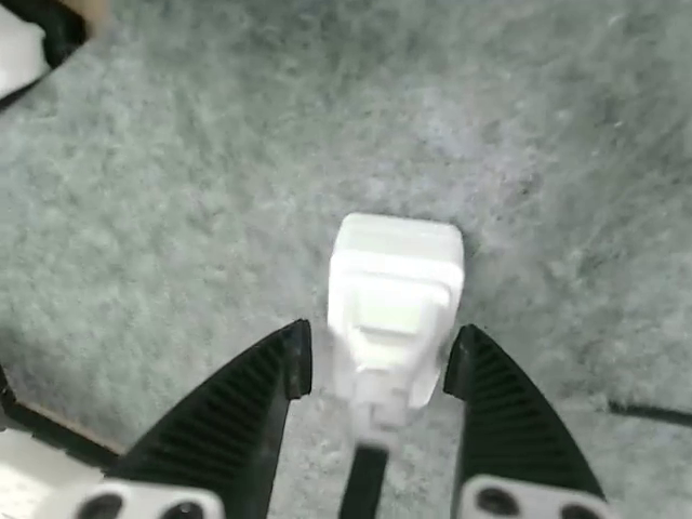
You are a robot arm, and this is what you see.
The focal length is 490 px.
Is the camera more than 0.2m away from the white boxy plastic plug at (397, 293)? (yes/no)
No

Is the camera more than 0.04m away from the surface at (194, 501)? (yes/no)
Yes

Is the camera more than 0.3m away from the surface at (68, 252)? (yes/no)
No

Is the camera more than 0.22m away from the surface at (478, 421)? (yes/no)
No

Is the camera more than 0.2m away from the surface at (626, 330)? (yes/no)
No

Is the camera more than 0.06m away from the surface at (624, 344)? (yes/no)
Yes

What depth does the camera see the surface at (548, 108) at?
That's 0.101m.

